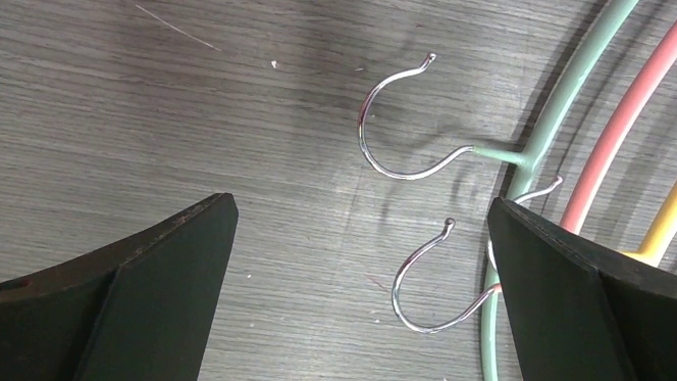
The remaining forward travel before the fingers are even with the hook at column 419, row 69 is 6.1 centimeters.
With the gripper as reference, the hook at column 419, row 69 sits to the right.
